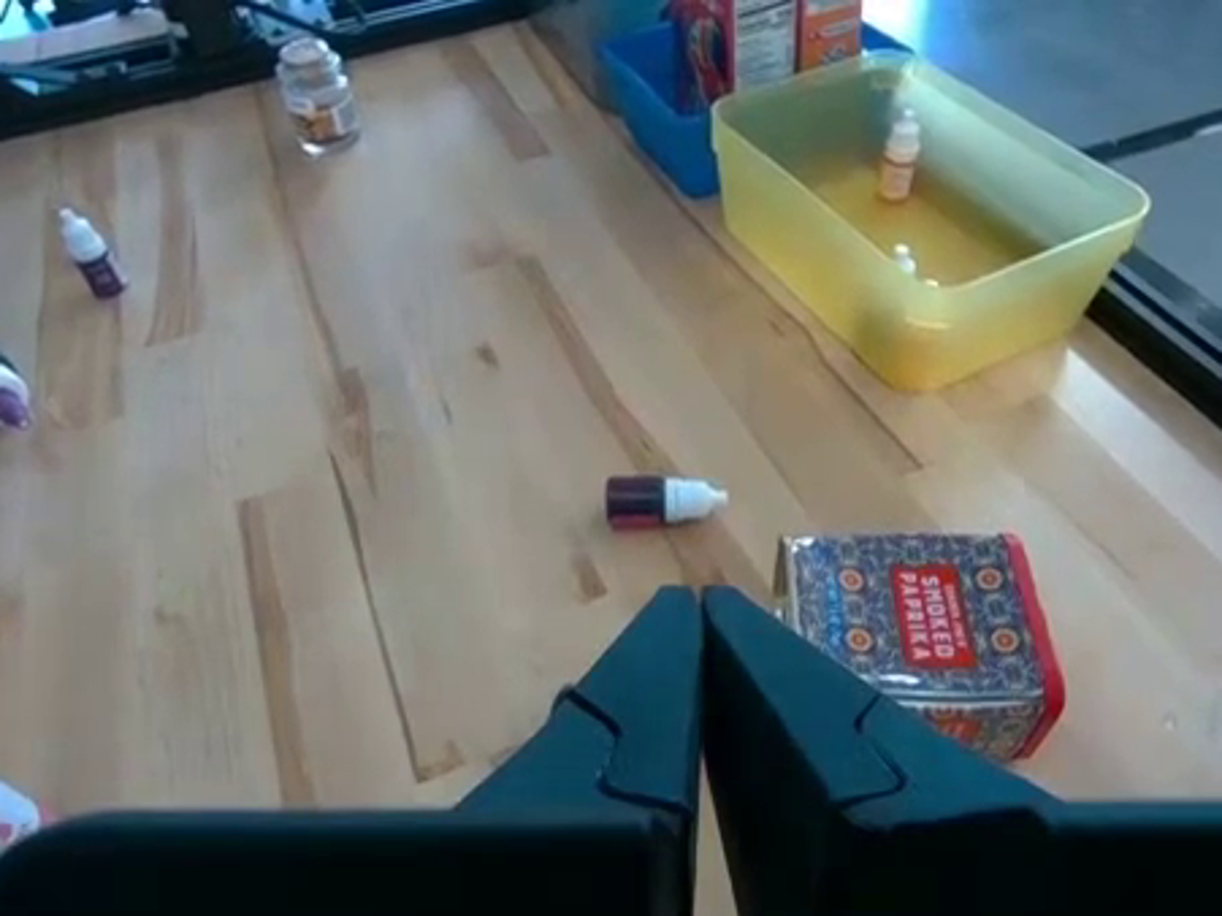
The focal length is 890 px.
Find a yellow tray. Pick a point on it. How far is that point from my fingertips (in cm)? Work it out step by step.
Where the fingertips would meet: pixel (712, 640), depth ≈ 10.9 cm
Yellow tray: pixel (1017, 220), depth ≈ 45.0 cm
Forward = object depth - fingertip depth = 45.0 - 10.9 = 34.1 cm
Right of the fingertips ≈ 19.0 cm
Down from the fingertips ≈ -15.7 cm
Total distance = sqrt(forward^2 + right^2 + down^2) = sqrt(34.1^2 + 19.0^2 + (-15.7)^2) = 42.1 cm
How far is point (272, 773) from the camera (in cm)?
30.5
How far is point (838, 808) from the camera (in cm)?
6.1
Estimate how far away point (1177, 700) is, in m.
0.302
